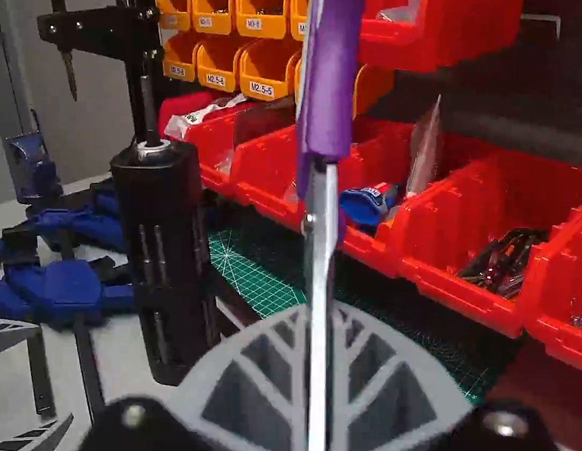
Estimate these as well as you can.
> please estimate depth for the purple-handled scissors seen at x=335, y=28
0.120m.
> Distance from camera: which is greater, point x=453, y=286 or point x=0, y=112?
Point x=0, y=112.
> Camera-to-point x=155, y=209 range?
0.371m.
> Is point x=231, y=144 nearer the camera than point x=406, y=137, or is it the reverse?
Point x=406, y=137.
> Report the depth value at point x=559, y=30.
0.400m.
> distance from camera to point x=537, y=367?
0.432m.
